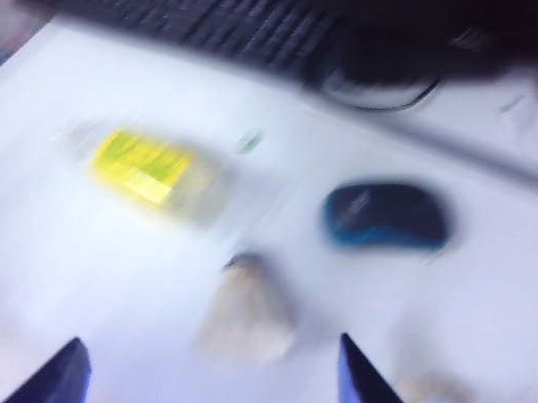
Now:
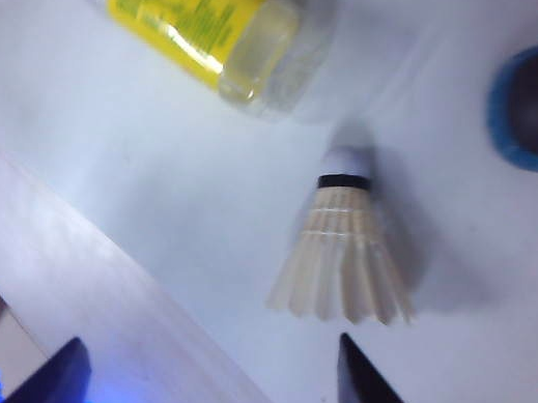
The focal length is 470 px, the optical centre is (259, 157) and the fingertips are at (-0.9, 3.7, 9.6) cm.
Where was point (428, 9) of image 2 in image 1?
[287, 173]
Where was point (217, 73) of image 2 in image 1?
[164, 193]
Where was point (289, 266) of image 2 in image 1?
[210, 314]
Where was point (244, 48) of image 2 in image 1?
[182, 180]
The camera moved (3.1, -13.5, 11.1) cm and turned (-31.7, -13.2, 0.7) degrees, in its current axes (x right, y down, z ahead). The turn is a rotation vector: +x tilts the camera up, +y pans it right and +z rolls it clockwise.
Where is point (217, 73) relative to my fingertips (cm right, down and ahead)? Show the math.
Match in image 1: (164, 193)
Lens distortion: small
Without the rotation = (164, 193) rotated by (31.7, 13.2, -0.7) degrees = (270, -84)
Shift in y = -84 - 73 = -157 px
Pixels from centre = -84 - 157 = -241 px
Depth = (focal length * move down - pixels from centre * move ahead) / shift = (470 * (-13.5) - (-241) * 11.1) / (-157) = (-6345 - (-2675.1)) / (-157) = -3669.9 / (-157) = 23.4 cm
Right of the camera = (x - centre x) * depth / focal length = (217 - 259) * 23.4 / 470 = -2.1 cm
Down from the camera = (y - centre y) * depth / focal length = (73 - 157) * 23.4 / 470 = -4.2 cm
From the fingertips = (right, down, depth) - fingertips = (-2.1, -4.2, 23.4) - (-0.9, 3.7, 9.6) = (-1.2, -7.9, 13.8) cm
Between the fingers? no
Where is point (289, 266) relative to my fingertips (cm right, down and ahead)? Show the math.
Match in image 1: (210, 314)
Lens distortion: small
Without the rotation = (210, 314) rotated by (31.7, 13.2, -0.7) degrees = (322, 45)
Shift in y = 45 - 266 = -221 px
Pixels from centre = 45 - 157 = -112 px
Depth = (focal length * move down - pixels from centre * move ahead) / shift = (470 * (-13.5) - (-112) * 11.1) / (-221) = (-6345 - (-1243.2)) / (-221) = -5101.8 / (-221) = 23.1 cm
Right of the camera = (x - centre x) * depth / focal length = (289 - 259) * 23.1 / 470 = 1.5 cm
Down from the camera = (y - centre y) * depth / focal length = (266 - 157) * 23.1 / 470 = 5.4 cm
From the fingertips = (right, down, depth) - fingertips = (1.5, 5.4, 23.1) - (-0.9, 3.7, 9.6) = (2.4, 1.7, 13.5) cm
Between the fingers? no
